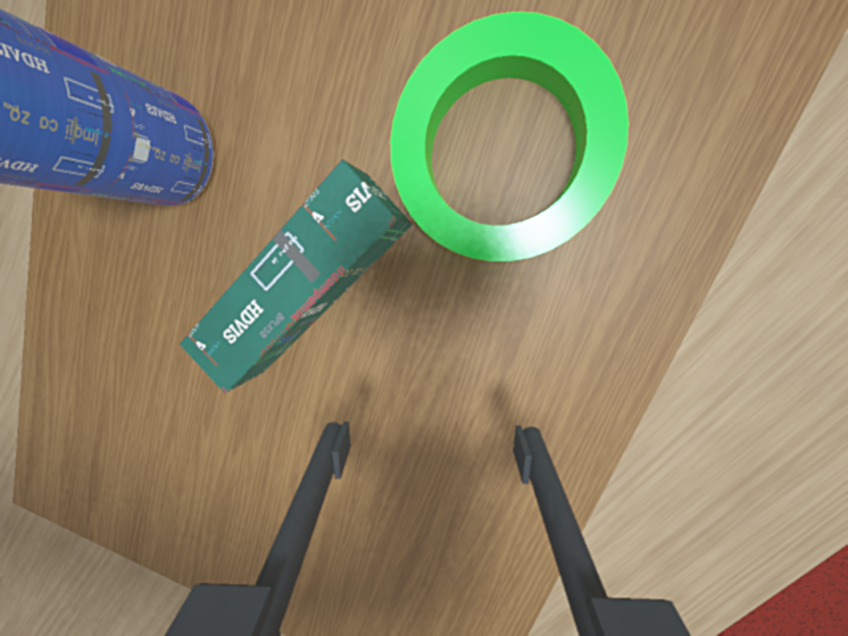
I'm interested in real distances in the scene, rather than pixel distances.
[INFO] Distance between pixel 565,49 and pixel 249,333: 20.7 cm
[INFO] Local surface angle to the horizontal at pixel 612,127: 0 degrees
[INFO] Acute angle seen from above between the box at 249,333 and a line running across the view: 43 degrees
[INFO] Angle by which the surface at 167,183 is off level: 90 degrees
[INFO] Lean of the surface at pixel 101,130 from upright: 0 degrees
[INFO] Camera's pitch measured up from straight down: 15 degrees
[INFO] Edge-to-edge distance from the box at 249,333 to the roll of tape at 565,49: 0.5 cm
